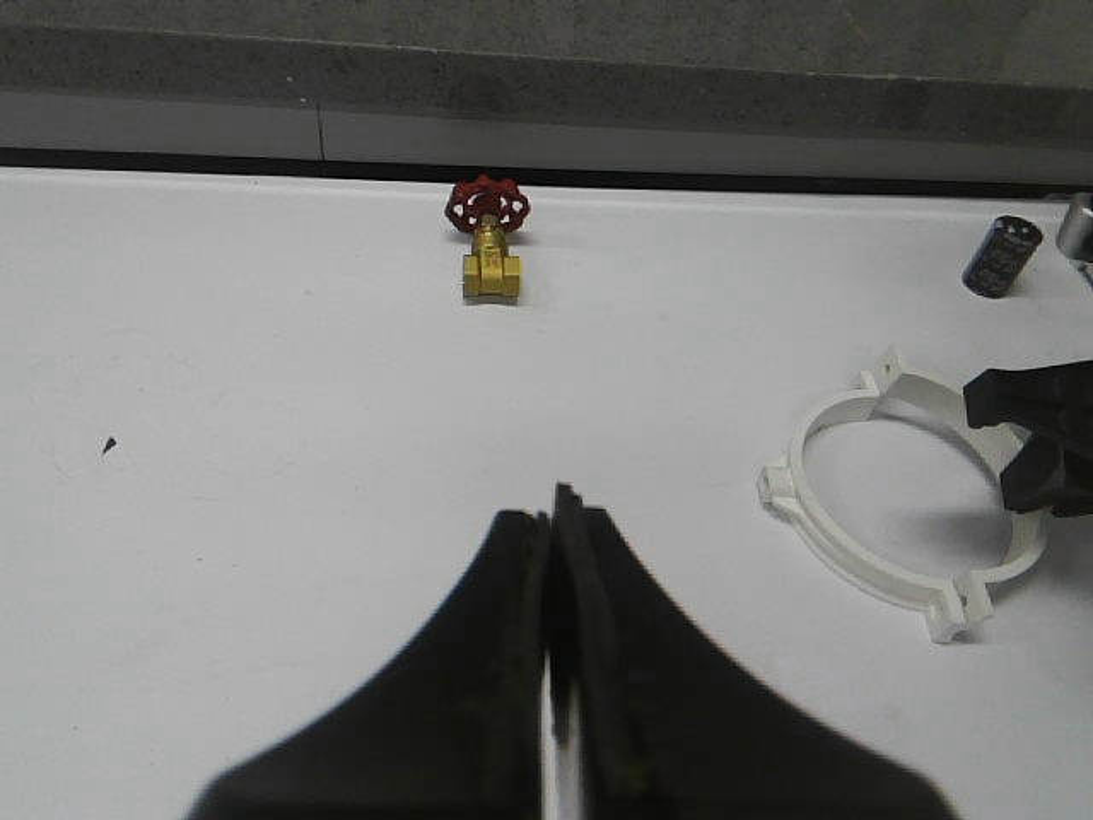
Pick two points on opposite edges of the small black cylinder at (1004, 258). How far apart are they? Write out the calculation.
Real span ≈ 2.8 cm
Opposite edges: (982, 245), (1021, 269)
Span in pixels = √((1021 − 982)² + (269 − 245)²) = 46 px
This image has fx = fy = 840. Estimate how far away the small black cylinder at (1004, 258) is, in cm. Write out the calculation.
Depth = focal length × real span / span in pixels = 840 × 2.8 / 46 = 51.1 cm
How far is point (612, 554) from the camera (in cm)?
10.6
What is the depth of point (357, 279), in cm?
50.2
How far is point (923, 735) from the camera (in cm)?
34.2
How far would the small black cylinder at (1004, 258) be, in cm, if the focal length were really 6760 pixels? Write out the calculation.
Depth = focal length × real span / span in pixels = 6760 × 2.8 / 46 = 411.5 cm
